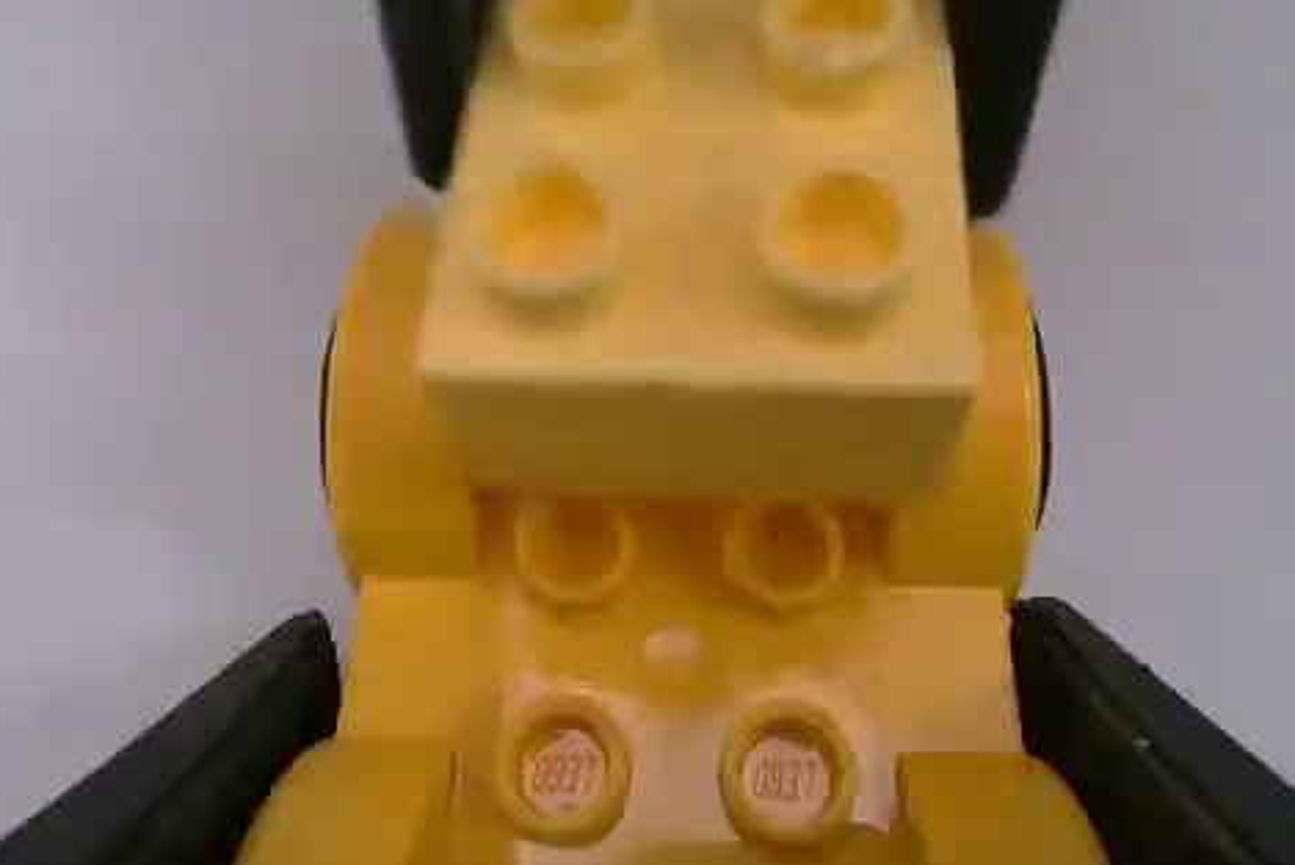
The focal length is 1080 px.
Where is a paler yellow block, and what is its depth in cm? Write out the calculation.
Location: (699, 194)
Endpoints: (437, 215), (965, 215)
Size in pixels = 965 - 437 = 528 px
Physical size ≈ 3.4 cm
Depth = focal length · physical size / size in pixels = 1080 · 3.4 / 528 = 7.0 cm
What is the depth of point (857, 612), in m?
0.086
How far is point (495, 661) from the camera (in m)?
0.085
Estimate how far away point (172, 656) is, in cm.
10.5
